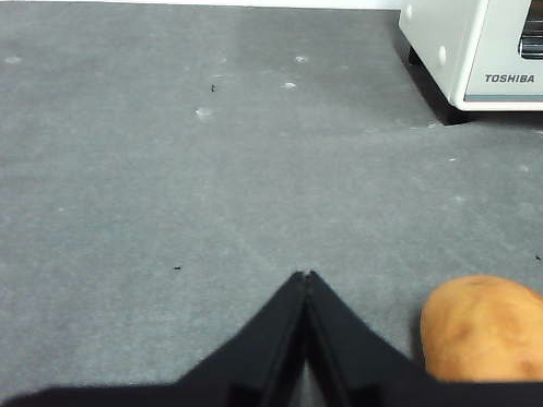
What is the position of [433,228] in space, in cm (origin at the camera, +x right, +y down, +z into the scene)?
(10.7, 1.7, 32.3)

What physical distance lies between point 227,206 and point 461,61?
219 millimetres

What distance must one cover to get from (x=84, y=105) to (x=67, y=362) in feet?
0.90

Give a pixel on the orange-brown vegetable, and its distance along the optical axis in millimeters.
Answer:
(500, 332), 184 millimeters

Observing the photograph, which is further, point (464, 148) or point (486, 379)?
point (464, 148)

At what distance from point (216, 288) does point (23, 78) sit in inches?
13.57

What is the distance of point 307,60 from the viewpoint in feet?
1.81

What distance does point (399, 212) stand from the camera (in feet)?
1.10

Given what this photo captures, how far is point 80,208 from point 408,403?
0.32 m

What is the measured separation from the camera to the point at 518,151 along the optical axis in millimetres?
400

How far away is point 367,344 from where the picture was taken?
90mm

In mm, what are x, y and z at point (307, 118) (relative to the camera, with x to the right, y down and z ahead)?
(32, -77, 443)

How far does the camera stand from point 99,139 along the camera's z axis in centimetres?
40.8

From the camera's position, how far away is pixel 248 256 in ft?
0.99

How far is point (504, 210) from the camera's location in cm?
33.9

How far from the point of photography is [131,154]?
0.39 meters

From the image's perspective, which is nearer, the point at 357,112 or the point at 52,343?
the point at 52,343

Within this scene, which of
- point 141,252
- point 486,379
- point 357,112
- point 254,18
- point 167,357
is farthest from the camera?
point 254,18
